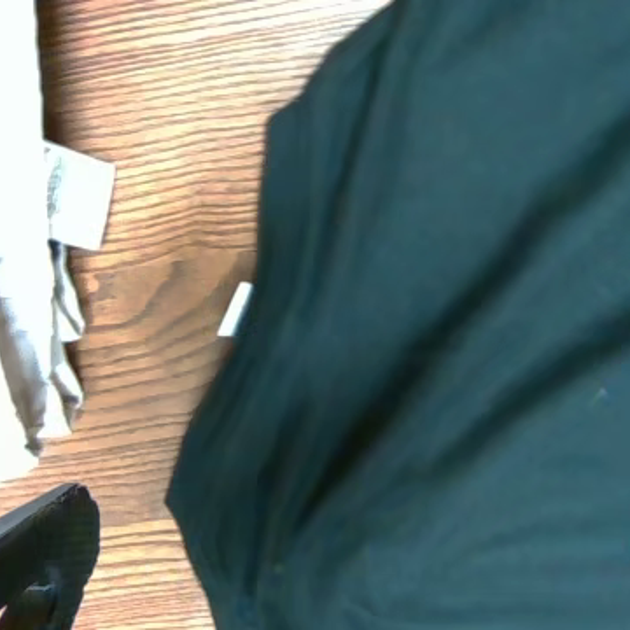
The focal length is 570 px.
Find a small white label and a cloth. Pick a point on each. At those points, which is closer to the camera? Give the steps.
Small white label: at (79, 175), depth ~ 23.3 cm
Cloth: at (585, 317), depth ~ 25.8 cm
Comparison: 23.3 < 25.8
Closer: small white label
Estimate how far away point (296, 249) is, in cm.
25.3
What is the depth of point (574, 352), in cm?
26.1
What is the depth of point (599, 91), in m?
0.24
